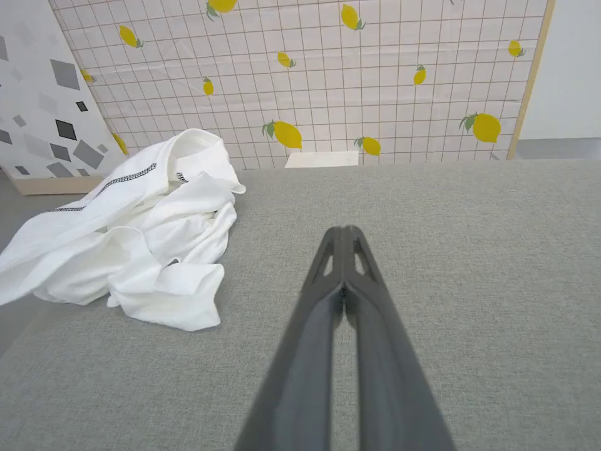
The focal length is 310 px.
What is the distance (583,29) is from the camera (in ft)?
2.482

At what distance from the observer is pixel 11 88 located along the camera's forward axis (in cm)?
98.4

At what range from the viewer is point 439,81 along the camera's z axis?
0.771m

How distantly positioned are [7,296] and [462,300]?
37.3 cm

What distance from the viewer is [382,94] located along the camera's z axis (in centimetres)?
82.0

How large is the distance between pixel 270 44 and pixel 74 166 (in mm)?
867

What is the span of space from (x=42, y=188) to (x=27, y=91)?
1.388 ft

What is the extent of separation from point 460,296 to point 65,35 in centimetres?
114.5

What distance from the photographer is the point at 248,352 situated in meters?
0.240

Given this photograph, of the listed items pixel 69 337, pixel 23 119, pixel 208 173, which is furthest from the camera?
pixel 23 119

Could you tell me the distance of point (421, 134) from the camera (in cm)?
87.4

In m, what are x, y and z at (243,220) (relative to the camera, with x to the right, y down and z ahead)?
(-0.067, -0.006, 0.371)

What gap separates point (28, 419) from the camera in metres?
0.234

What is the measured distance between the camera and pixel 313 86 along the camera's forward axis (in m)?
0.838

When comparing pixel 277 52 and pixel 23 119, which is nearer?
pixel 277 52

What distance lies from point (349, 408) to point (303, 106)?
2.706 feet

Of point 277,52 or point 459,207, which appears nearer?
point 459,207

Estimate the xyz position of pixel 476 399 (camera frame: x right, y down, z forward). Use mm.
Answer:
(110, 111, 185)

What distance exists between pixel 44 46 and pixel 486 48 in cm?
119.8

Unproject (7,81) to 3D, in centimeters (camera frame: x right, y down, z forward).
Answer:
(-90.4, -44.5, 97.0)

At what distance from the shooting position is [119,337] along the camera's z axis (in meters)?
0.276

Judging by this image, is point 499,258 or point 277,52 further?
point 277,52

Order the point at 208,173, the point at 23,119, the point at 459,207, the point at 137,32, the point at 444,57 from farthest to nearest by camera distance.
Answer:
the point at 23,119 → the point at 137,32 → the point at 444,57 → the point at 208,173 → the point at 459,207
